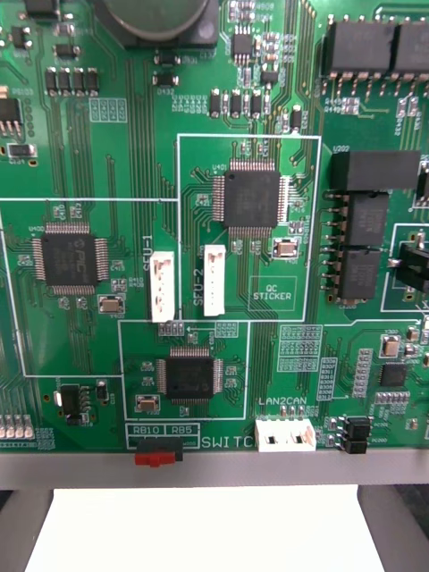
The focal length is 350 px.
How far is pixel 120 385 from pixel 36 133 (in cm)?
5.1

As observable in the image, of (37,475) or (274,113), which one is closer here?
(274,113)

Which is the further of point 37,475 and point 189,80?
point 37,475

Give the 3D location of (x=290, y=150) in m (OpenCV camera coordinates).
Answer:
(0.014, -0.024, 0.062)

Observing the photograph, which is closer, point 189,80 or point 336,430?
point 189,80

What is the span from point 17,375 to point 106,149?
50mm

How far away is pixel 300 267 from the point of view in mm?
68

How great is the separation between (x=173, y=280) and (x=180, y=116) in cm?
2.9

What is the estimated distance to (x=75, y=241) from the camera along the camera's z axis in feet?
0.214

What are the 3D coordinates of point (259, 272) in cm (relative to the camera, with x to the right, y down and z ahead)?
(1.0, -0.3, 6.8)

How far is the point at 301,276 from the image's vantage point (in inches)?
2.70

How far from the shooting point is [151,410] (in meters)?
0.077

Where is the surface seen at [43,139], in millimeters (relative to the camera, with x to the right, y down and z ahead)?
(-29, -26, 60)

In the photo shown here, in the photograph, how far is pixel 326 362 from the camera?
0.244 ft

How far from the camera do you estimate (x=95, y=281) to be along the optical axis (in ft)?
0.222

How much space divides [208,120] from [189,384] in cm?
5.2

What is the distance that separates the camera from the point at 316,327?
0.072 m

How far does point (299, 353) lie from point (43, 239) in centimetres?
5.5

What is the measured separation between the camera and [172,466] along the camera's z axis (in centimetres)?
8.2

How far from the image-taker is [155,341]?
72mm

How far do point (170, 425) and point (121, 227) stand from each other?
0.045 meters
